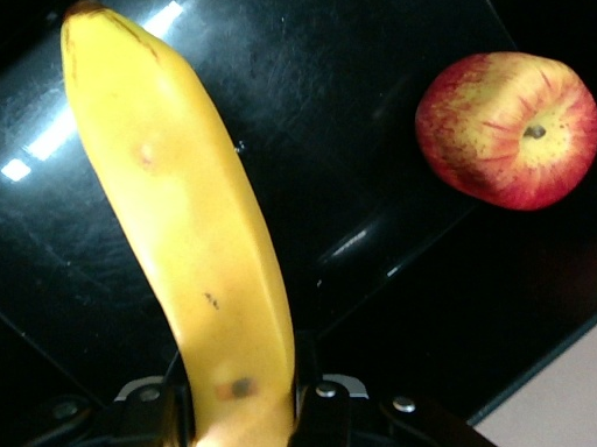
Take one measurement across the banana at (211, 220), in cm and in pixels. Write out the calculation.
Real span ≈ 3.5 cm
Opposite edges: (131, 247), (258, 205)
Span in pixels = √((258 − 131)² + (247 − 205)²) = 134 px
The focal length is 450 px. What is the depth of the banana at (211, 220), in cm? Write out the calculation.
Distance from the camera = focal length × real span ÷ span in pixels = 450 × 3.5 ÷ 134 = 11.8 cm
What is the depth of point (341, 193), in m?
0.244
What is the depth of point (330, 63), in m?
0.231
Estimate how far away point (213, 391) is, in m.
0.120
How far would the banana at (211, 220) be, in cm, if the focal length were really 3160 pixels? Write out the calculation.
Distance from the camera = focal length × real span ÷ span in pixels = 3160 × 3.5 ÷ 134 = 82.5 cm
